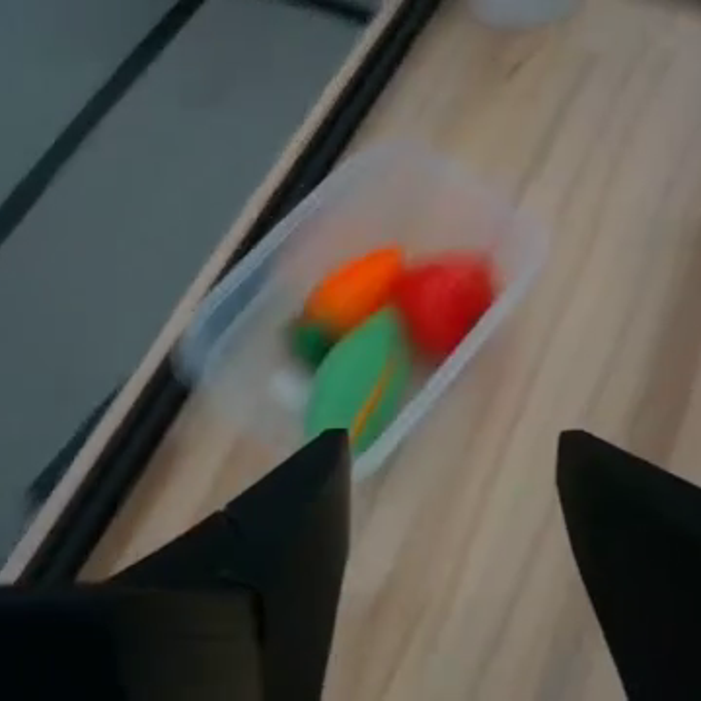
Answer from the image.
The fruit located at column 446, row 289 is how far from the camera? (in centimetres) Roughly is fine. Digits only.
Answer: 35
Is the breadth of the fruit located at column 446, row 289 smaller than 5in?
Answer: Yep.
